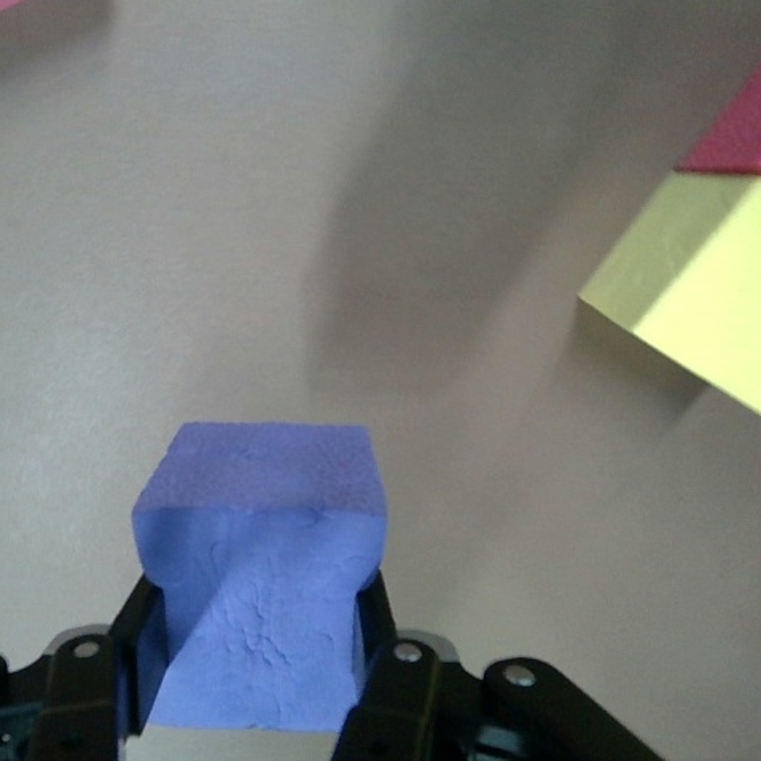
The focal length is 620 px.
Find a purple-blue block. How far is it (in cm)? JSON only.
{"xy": [258, 518], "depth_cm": 13.5}
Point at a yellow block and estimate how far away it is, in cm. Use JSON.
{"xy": [704, 276], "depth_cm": 20.3}
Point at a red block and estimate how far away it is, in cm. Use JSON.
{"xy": [758, 136], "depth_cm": 20.3}
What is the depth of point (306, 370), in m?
0.283
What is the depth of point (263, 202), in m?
0.254
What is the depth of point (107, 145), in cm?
24.6
